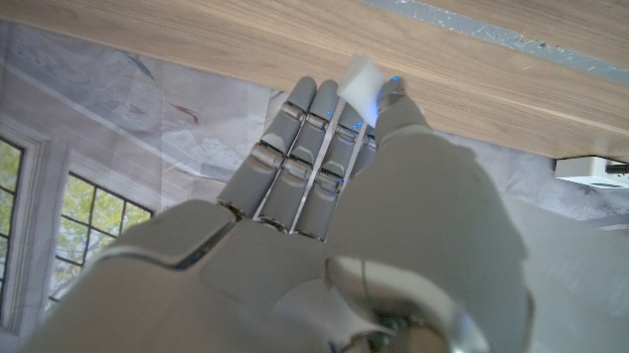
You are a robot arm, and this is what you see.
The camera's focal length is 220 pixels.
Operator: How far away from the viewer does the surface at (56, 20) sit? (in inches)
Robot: 15.0 in
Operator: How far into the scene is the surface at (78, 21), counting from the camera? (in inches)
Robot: 14.5 in
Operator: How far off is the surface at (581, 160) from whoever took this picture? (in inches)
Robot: 19.7 in
